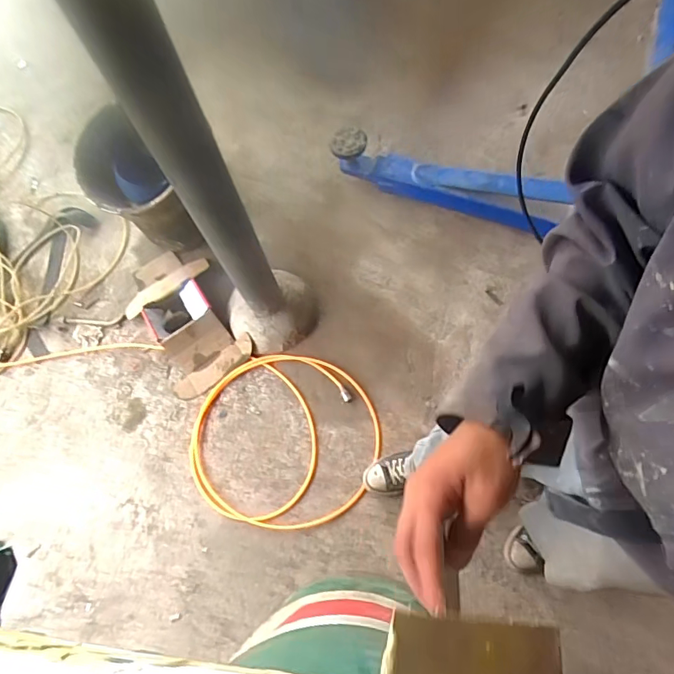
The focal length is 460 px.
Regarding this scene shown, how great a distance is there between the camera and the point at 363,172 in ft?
6.945

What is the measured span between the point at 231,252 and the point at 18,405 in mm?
1012

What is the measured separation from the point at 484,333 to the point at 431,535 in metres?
1.314

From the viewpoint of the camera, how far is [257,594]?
4.402ft

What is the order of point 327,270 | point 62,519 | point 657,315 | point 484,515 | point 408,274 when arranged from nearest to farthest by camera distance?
point 657,315 → point 484,515 → point 62,519 → point 408,274 → point 327,270

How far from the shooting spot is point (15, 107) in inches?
85.57

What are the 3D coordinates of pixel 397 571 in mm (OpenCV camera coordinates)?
(175, 682, 1346)

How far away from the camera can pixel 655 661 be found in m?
1.188

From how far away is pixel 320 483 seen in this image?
1.443 m

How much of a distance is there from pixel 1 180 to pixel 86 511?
1528 millimetres

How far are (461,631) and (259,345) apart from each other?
1.447 metres

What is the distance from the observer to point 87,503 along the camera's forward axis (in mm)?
1485

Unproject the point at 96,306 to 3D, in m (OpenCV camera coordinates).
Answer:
(-0.941, -0.121, 1.815)

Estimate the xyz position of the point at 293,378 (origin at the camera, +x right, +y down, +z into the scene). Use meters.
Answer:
(-0.151, 0.145, 1.620)

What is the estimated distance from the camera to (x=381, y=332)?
168.6 cm

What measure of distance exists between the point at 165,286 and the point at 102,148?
0.586 m

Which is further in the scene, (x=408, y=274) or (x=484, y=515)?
(x=408, y=274)

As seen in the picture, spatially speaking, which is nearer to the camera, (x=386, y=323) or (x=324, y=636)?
(x=324, y=636)

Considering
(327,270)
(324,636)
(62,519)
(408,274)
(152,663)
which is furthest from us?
(327,270)

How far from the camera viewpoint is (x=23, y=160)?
2.116m

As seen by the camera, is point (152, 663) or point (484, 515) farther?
point (152, 663)

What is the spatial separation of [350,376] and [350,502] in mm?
410

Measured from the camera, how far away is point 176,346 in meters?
1.691
